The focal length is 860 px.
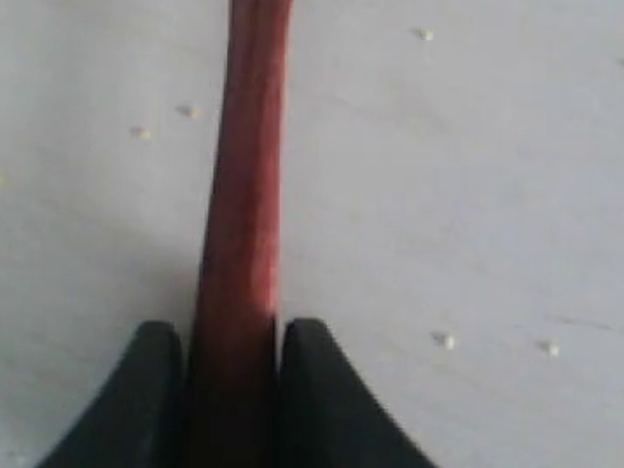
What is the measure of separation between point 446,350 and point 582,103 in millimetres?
41

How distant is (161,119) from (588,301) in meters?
0.067

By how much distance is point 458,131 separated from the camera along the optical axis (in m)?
0.127

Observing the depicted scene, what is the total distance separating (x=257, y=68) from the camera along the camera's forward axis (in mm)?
105

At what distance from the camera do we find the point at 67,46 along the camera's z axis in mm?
119

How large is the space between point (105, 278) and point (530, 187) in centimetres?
6.3

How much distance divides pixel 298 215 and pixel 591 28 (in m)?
0.050

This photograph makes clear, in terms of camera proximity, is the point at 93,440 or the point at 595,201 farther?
the point at 595,201

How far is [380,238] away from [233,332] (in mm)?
32

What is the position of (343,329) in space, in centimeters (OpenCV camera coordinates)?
(0.4, 1.4, 12.7)

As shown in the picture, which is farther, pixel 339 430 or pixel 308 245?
pixel 308 245

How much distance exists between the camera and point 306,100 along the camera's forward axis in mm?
124

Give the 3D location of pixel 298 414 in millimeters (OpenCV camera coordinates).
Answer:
(-2, 20, 97)

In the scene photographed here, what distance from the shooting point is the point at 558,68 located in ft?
0.418

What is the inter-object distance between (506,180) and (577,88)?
0.055 feet

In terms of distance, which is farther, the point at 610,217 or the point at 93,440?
the point at 610,217

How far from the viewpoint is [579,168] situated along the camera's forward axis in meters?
0.129

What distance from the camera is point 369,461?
0.086m

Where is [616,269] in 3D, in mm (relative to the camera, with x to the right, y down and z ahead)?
(44, 5, 131)

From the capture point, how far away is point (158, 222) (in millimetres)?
123

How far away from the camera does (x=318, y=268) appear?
0.414 ft
